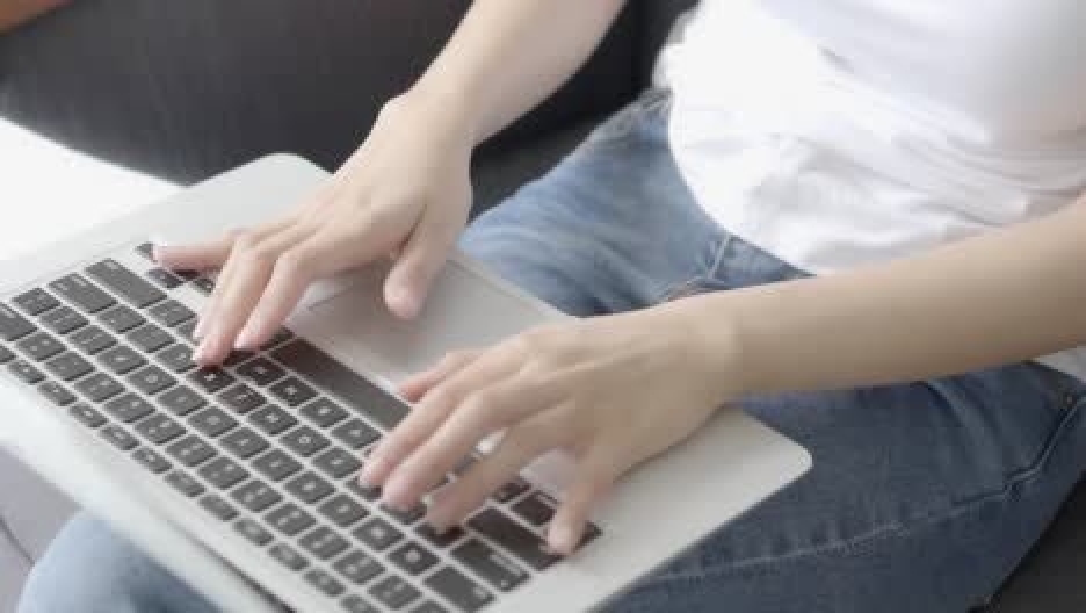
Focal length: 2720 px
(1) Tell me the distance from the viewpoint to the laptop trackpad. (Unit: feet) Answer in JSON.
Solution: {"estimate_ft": 4.6}
